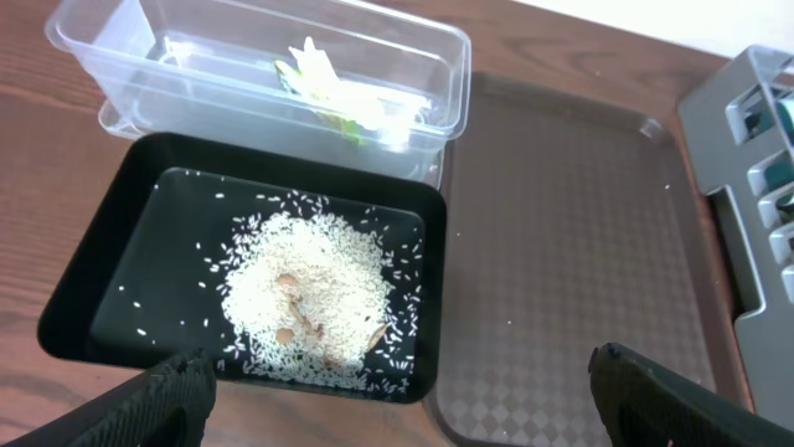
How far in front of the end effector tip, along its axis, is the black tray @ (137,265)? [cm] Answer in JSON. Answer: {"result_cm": 20.5}
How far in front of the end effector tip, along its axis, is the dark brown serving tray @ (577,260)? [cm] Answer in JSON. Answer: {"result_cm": 28.0}
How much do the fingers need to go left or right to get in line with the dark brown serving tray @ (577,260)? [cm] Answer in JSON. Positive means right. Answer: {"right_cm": 18.0}
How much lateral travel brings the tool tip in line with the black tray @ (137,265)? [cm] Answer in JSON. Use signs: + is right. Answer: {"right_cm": -21.3}
